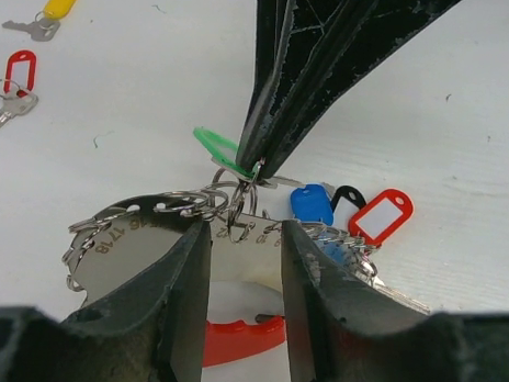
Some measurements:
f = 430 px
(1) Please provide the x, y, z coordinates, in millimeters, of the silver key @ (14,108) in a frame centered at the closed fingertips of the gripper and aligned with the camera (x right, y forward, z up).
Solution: (-176, 172, 69)
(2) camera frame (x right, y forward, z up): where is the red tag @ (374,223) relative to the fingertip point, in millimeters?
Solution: (75, 105, -10)
